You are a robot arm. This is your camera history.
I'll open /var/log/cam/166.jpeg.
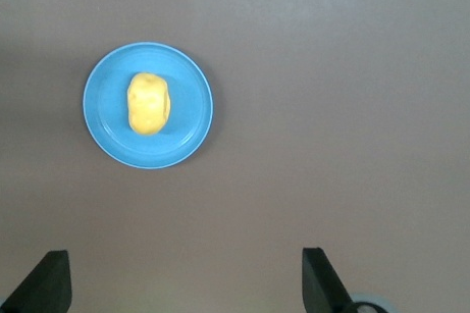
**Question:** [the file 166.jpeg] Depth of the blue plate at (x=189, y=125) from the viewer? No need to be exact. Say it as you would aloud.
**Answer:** twenty-five inches

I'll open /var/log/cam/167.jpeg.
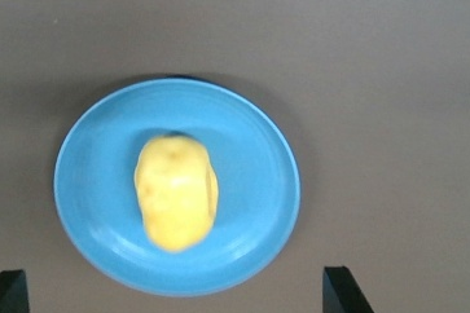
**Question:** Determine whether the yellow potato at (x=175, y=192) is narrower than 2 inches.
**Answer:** no

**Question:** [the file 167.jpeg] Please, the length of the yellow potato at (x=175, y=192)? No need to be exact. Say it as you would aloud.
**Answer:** four inches

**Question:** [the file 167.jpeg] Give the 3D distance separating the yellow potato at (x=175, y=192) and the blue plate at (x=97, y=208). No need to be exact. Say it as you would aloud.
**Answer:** four inches

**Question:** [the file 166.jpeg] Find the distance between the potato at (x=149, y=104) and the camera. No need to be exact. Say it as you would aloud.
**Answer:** twenty-three inches

